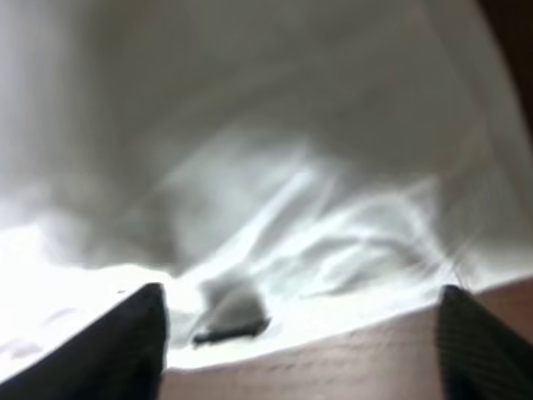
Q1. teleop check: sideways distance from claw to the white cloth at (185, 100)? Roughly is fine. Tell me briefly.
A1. 3 centimeters left, approximately.

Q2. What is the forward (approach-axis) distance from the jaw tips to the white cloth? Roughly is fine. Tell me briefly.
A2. The white cloth: 3 centimeters.

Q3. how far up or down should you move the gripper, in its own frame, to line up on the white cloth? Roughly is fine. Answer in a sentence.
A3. Nudge it 4 centimeters up.

